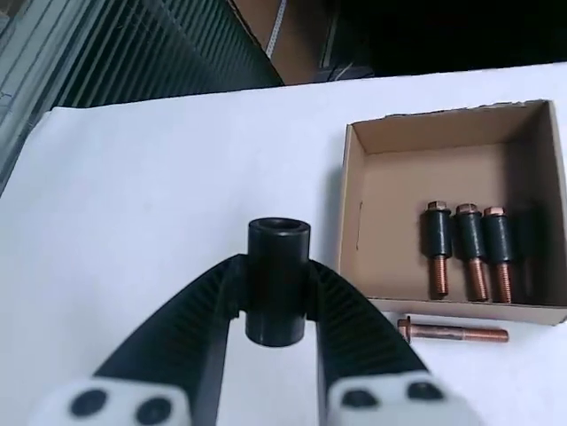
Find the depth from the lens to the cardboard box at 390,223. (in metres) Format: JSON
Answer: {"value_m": 0.341}
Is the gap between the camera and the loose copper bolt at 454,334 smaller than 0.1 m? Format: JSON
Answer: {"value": false}
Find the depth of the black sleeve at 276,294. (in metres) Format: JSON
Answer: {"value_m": 0.129}
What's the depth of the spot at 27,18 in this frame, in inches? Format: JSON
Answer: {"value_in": 23.6}
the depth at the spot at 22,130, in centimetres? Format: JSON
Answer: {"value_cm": 61.4}
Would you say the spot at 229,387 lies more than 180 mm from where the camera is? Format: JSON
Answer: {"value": true}
